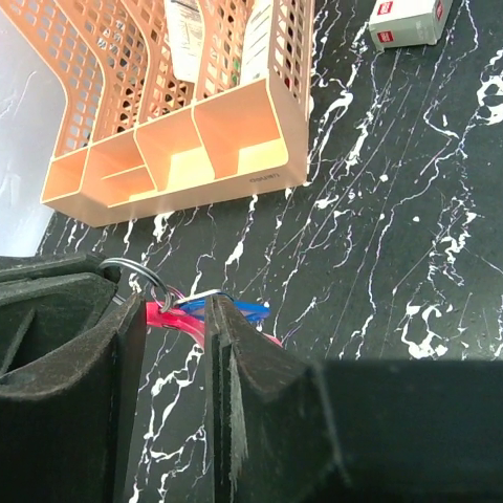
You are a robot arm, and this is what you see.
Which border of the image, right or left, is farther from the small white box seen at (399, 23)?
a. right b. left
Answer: b
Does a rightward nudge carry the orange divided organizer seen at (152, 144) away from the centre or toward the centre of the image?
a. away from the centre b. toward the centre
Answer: b
